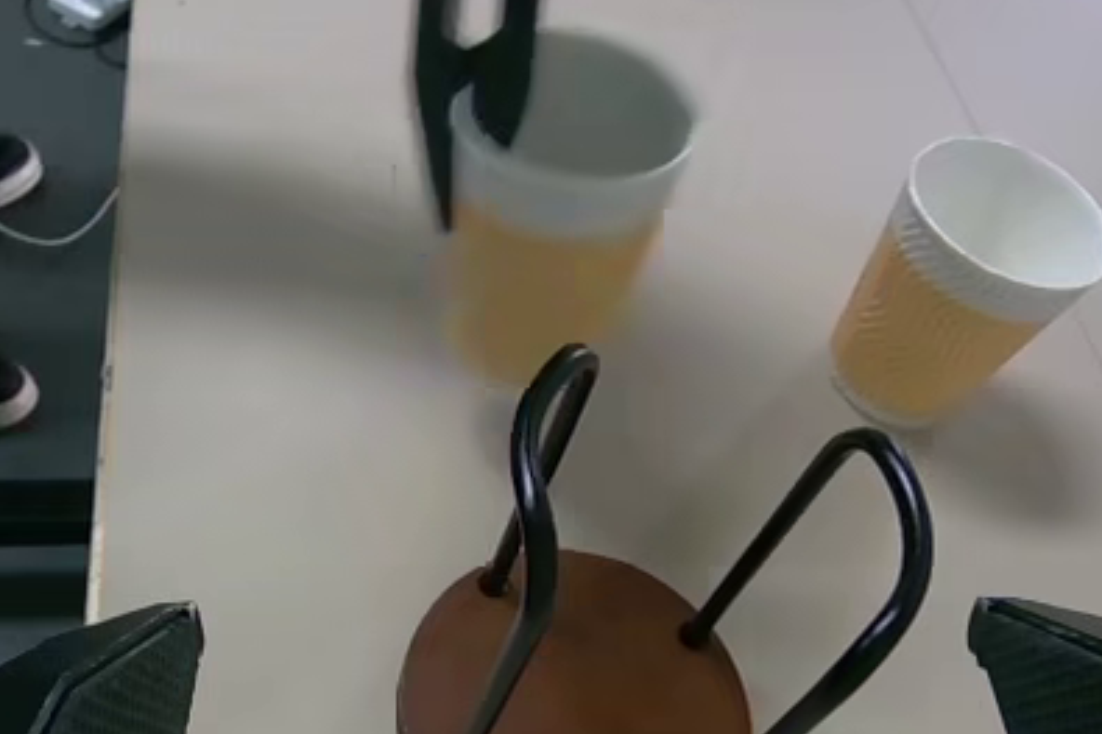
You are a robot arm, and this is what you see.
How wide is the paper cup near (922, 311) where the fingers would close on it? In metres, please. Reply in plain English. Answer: Width-wise, the paper cup near (922, 311) comes in at 0.064 metres.
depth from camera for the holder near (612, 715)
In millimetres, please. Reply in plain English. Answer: The holder near (612, 715) is at a depth of 326 millimetres.
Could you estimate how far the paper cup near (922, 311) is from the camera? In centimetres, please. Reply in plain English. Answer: In this image, the depth of the paper cup near (922, 311) is roughly 37.5 centimetres.
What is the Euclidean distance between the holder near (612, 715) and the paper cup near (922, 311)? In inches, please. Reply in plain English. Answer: Between the holder near (612, 715) and the paper cup near (922, 311), the distance is 7.0 inches.
